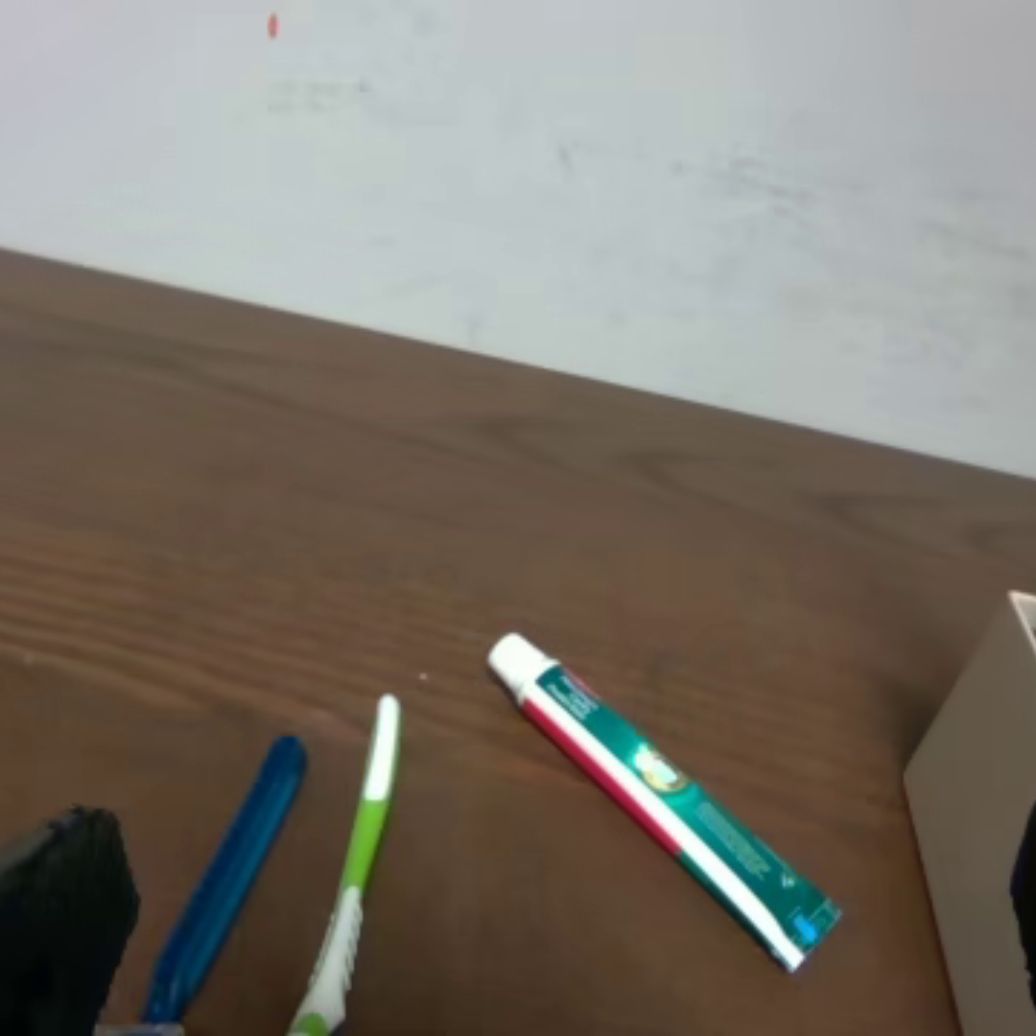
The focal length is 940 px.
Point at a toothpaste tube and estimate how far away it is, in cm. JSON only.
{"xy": [769, 896], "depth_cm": 28.6}
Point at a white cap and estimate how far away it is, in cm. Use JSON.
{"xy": [522, 663], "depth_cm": 34.0}
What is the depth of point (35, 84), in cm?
54.5
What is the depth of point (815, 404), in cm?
61.4
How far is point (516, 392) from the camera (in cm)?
57.5
